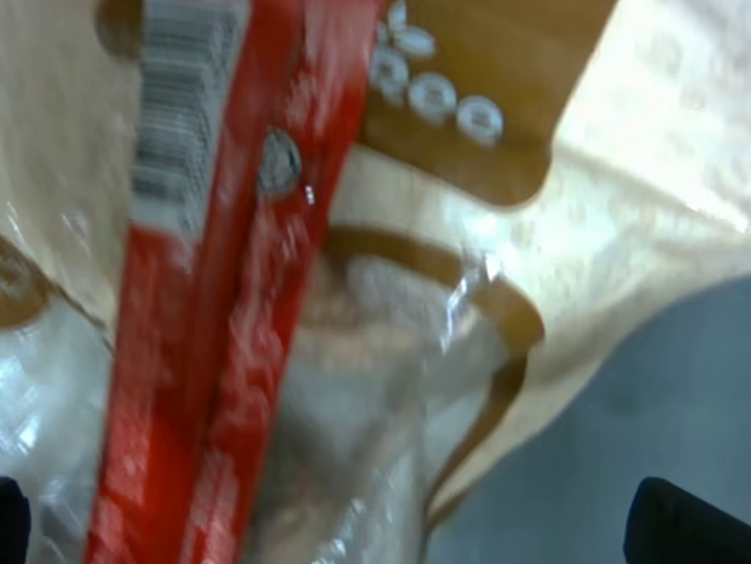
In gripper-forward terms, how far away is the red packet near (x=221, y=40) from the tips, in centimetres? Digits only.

0.9

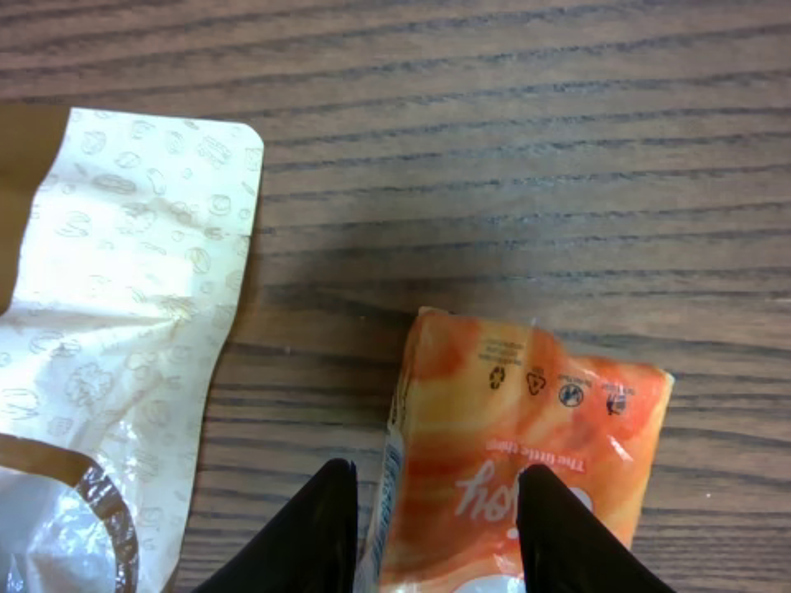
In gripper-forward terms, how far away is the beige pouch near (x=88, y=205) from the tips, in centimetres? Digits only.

3.8

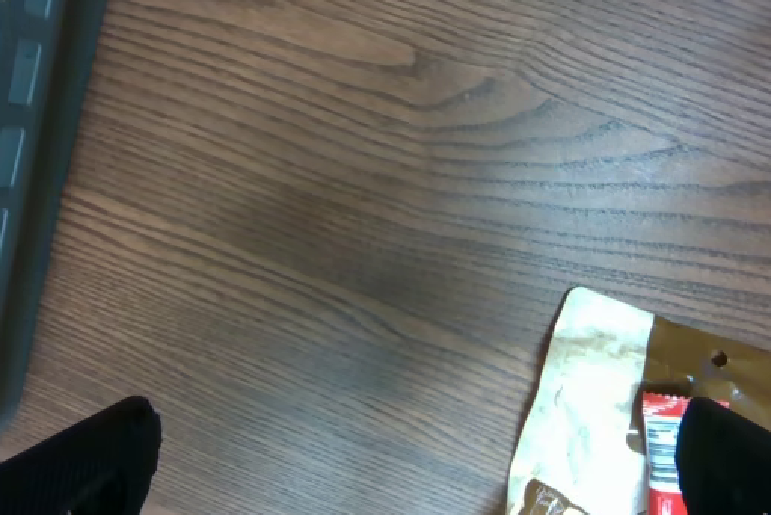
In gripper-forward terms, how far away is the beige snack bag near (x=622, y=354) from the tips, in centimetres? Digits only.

12.4

